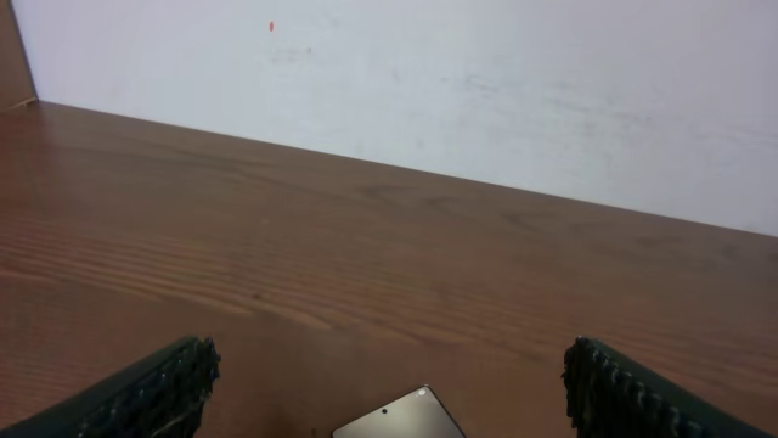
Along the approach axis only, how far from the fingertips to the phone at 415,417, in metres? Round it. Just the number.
0.10

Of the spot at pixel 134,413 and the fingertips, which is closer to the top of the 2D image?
the fingertips

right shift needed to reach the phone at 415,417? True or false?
true

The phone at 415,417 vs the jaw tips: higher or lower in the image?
lower

